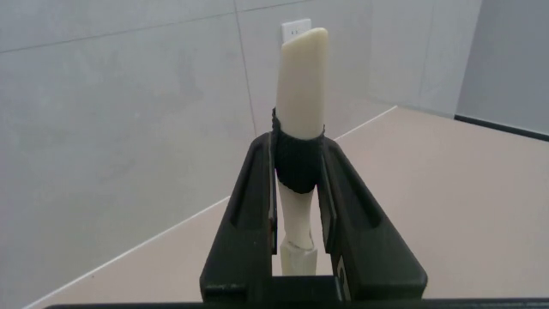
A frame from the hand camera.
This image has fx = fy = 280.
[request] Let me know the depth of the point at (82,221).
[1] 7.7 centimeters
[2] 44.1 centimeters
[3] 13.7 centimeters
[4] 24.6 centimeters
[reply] [2] 44.1 centimeters
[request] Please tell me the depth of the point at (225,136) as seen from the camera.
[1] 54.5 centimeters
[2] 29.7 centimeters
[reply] [1] 54.5 centimeters
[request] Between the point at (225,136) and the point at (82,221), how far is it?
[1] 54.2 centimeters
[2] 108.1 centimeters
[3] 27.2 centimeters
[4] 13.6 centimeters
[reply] [3] 27.2 centimeters
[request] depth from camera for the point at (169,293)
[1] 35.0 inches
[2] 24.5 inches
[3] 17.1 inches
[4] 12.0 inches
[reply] [3] 17.1 inches
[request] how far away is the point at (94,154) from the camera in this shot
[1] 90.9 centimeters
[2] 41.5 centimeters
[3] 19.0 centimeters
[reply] [2] 41.5 centimeters
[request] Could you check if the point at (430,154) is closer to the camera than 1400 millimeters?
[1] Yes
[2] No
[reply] [1] Yes
